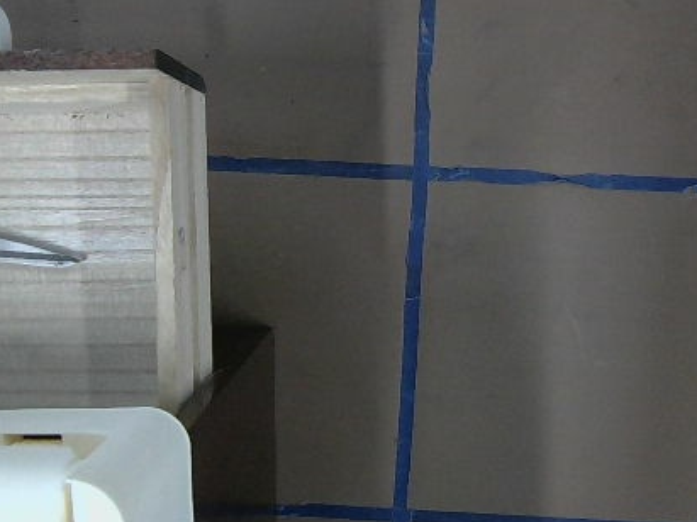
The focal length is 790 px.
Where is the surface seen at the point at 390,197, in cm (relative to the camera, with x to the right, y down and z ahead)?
(2.8, -4.2, 51.7)

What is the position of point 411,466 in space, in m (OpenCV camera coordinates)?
(0.043, 0.142, 0.542)

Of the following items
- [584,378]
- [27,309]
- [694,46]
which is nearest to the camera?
[27,309]

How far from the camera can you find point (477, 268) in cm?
52.0

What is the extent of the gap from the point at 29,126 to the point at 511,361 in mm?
326

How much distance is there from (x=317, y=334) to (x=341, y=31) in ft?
0.655

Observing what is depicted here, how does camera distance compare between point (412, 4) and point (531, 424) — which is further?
point (531, 424)

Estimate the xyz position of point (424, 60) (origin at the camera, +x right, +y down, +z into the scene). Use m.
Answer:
(0.049, -0.129, 0.502)

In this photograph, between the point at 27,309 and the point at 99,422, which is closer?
the point at 99,422

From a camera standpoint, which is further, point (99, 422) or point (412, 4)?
point (412, 4)

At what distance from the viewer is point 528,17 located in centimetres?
49.4

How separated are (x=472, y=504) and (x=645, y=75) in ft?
1.018

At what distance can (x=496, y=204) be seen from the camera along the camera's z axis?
513mm

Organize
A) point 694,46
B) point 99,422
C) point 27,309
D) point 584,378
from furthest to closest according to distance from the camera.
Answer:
point 584,378 → point 694,46 → point 27,309 → point 99,422

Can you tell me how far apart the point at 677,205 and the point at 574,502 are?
0.215m

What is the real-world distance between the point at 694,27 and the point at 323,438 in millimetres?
364

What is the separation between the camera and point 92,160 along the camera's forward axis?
0.407 m

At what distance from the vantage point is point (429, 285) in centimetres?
52.3

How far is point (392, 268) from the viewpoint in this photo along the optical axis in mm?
523

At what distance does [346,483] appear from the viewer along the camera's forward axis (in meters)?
0.547

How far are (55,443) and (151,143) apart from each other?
6.00 inches

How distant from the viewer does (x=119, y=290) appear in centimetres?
41.4

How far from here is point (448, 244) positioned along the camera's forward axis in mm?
519
